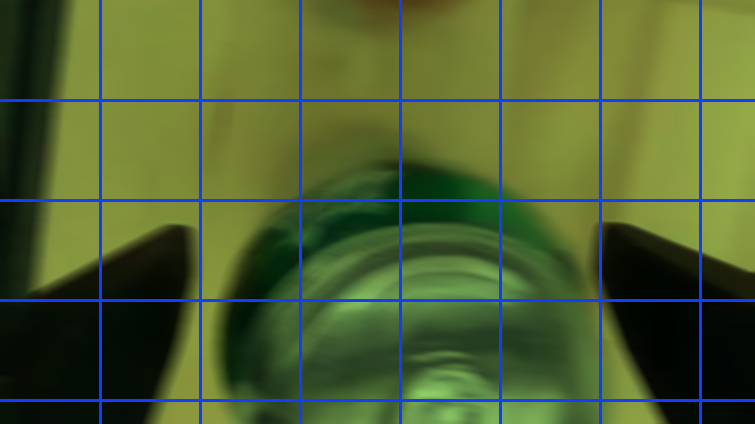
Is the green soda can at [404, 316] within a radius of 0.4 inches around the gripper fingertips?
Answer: No
